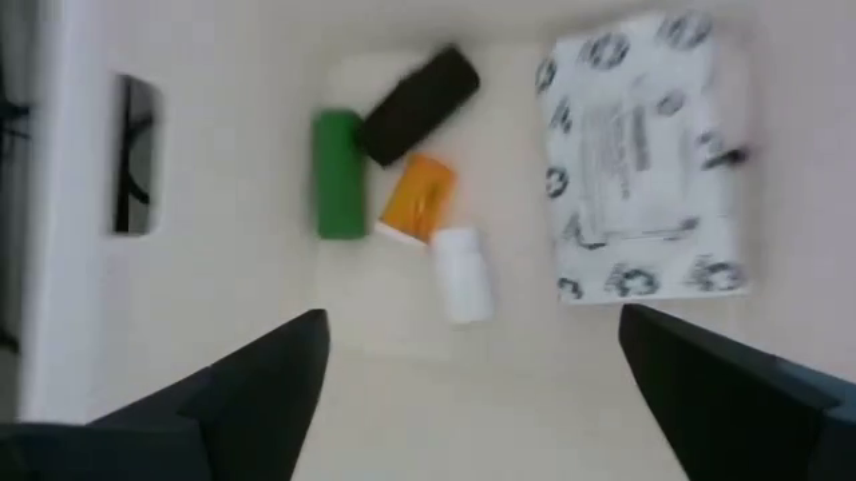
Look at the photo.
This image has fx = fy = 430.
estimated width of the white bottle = 4.2 cm
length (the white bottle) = 7.8 cm
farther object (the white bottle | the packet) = the white bottle
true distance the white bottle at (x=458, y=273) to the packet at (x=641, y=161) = 15.5 cm
